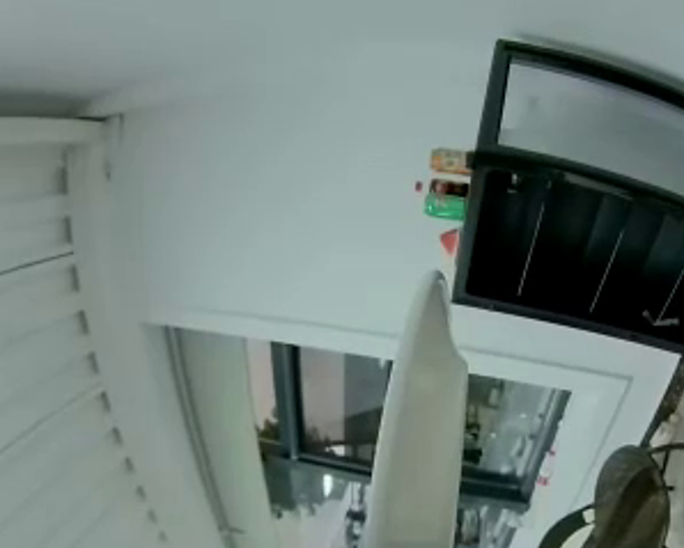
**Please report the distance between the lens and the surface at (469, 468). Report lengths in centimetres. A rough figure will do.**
168 cm

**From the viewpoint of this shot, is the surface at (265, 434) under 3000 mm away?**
yes

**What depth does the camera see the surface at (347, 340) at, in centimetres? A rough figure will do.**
136 cm

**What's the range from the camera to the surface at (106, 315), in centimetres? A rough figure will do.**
180 cm

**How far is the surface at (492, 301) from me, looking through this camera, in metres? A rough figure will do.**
0.83 m

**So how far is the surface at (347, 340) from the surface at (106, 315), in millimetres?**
1375 mm

